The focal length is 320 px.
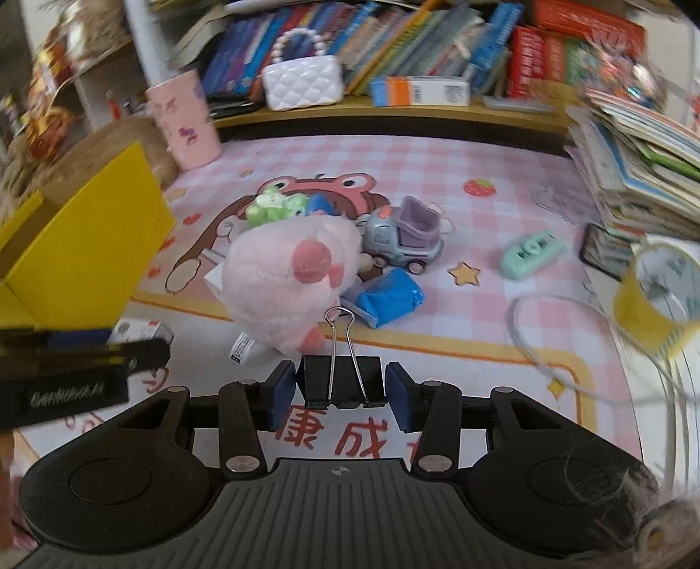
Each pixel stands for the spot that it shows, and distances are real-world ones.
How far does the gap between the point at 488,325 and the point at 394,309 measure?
0.225 feet

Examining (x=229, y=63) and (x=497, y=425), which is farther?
(x=229, y=63)

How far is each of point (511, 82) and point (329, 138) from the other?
314 mm

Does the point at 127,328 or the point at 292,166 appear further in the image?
the point at 292,166

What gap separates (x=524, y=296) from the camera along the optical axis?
21.7 centimetres

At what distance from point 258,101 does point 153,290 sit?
0.433m

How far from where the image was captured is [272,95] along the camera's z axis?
0.466 meters

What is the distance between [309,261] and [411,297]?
75 millimetres

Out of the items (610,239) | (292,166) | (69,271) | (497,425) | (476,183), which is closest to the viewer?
(497,425)

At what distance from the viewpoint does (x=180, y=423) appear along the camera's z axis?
0.229 ft

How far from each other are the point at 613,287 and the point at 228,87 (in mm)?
698

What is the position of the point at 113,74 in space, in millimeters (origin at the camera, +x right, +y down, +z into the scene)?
(-692, -665, 655)

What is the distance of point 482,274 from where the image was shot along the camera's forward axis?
0.781 feet

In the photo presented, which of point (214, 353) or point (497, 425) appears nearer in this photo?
point (497, 425)

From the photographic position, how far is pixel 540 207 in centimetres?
28.7

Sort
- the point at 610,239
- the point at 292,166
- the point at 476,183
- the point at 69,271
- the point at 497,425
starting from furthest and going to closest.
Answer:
the point at 292,166 > the point at 476,183 > the point at 610,239 > the point at 69,271 > the point at 497,425

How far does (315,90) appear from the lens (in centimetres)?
45.4

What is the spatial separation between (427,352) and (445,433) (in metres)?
0.138

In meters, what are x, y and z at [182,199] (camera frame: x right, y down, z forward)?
(-0.218, -0.128, 0.410)

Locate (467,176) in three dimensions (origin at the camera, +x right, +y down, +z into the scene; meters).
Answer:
(0.149, -0.132, 0.341)

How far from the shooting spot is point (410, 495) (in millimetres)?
49

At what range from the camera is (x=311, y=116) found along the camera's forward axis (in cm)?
48.1

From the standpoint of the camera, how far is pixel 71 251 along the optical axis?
0.205 meters
